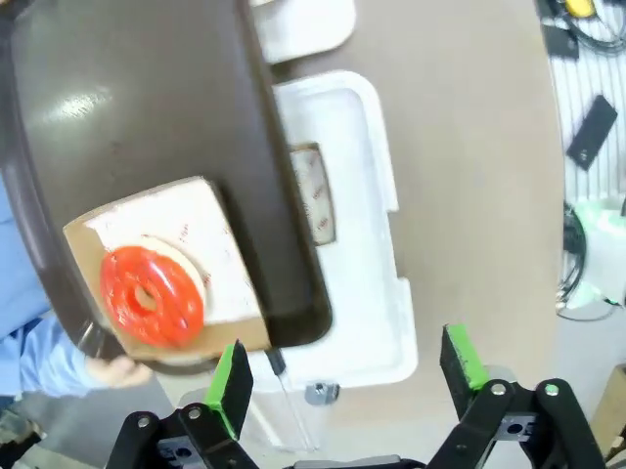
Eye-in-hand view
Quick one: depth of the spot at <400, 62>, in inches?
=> 15.3 inches, roughly.
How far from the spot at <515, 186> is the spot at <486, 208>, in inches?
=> About 2.1 inches, straight-line.
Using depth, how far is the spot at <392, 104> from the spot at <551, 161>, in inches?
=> Estimated: 9.3 inches.
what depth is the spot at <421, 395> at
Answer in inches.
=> The depth is 22.1 inches.
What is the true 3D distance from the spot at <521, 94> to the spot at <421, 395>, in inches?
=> approx 19.9 inches
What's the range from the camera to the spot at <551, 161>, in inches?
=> Roughly 15.8 inches from the viewpoint.
